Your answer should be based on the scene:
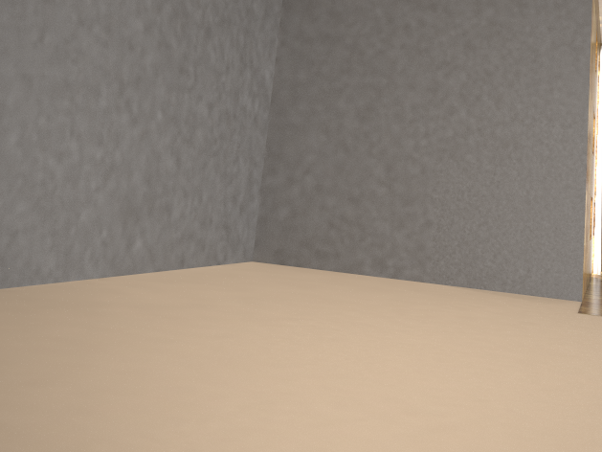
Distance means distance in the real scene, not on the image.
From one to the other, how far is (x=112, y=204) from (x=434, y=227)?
2334 mm

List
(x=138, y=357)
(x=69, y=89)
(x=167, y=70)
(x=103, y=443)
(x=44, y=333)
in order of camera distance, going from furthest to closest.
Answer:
1. (x=167, y=70)
2. (x=69, y=89)
3. (x=44, y=333)
4. (x=138, y=357)
5. (x=103, y=443)

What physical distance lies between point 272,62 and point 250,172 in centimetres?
85

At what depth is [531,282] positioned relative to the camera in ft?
18.5

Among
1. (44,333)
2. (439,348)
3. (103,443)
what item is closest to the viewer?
(103,443)

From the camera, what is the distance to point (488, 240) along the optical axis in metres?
5.73

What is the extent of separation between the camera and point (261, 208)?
6308 mm

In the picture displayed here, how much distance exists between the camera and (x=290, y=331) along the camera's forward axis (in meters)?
3.37

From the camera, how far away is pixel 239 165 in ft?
19.4

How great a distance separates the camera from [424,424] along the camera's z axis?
2.17 metres

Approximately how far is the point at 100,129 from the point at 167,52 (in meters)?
0.74

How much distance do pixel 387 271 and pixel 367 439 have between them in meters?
4.00

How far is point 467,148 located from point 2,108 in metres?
3.24

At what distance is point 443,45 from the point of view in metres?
5.81

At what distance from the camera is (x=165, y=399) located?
2206 millimetres

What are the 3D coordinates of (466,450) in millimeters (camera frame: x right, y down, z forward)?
(370, 481, 1981)

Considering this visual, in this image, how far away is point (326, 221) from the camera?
6.13m

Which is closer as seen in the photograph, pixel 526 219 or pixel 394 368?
pixel 394 368

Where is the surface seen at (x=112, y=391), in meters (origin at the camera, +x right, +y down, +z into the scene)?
(-0.46, 0.39, 2.25)

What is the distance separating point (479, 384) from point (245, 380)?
2.41ft

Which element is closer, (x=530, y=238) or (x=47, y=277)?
(x=47, y=277)

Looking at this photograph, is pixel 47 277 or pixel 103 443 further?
pixel 47 277

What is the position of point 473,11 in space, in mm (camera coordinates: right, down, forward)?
(1236, -1511, 5736)
